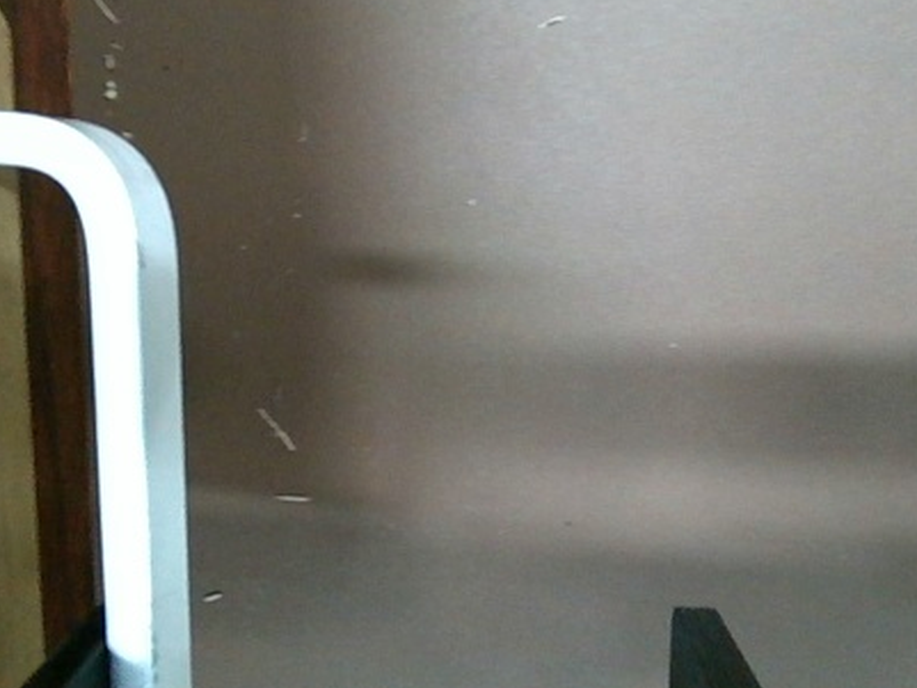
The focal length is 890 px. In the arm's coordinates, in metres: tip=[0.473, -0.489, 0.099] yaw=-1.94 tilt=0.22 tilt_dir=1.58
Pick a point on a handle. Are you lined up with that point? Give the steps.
Handle: at (138, 421)
Where the gripper would land: (506, 439)
Gap right in the picture ≈ -0.027 m
Gap up in the picture ≈ 0.052 m
Picture right, in the arm's axes = (cos(yaw), sin(yaw)) = (cos(-1.94), sin(-1.94)) = (-0.361, -0.933)
Picture up, in the arm's axes = (-sin(yaw), cos(yaw)) = (0.933, -0.361)
Move = gap right · picture right + gap up · picture up = -0.027 · (-0.361, -0.933) + 0.052 · (0.933, -0.361) = (0.058, 0.006) m
Target = tip + move = (0.473, -0.489) + (0.058, 0.006) = (0.531, -0.483) m
Distance to move = √(0.058² + 0.006²) = 0.058 m
Lined up (within 0.02 m)? 0.058 ≥ 0.02, so no
